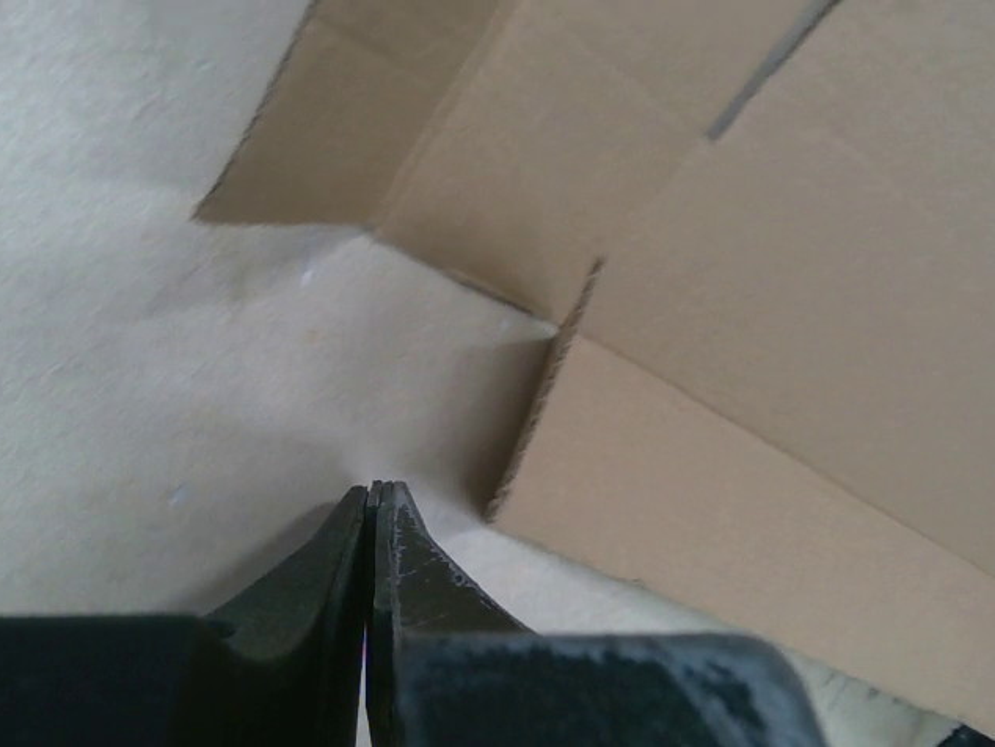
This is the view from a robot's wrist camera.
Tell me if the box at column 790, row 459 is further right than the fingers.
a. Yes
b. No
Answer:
a
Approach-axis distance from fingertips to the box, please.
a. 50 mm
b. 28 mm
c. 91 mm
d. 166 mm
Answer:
a
